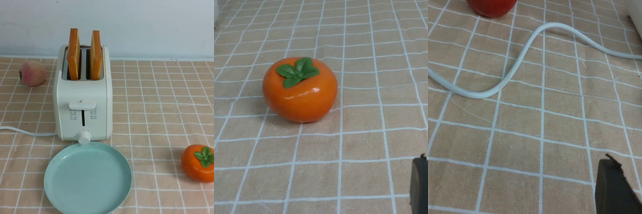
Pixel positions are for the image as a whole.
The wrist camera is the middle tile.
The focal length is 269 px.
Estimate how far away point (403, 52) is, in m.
0.423
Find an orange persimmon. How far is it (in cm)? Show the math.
Position in the image: (300, 89)
Opposite edges: (263, 90), (337, 90)
Apparent size = 337 - 263 = 74 px
Actual size ≈ 8.4 cm
Depth = focal length × actual size / apparent size = 269 × 8.4 / 74 = 30.5 cm
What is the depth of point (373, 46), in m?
0.447
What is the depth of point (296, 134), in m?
0.316
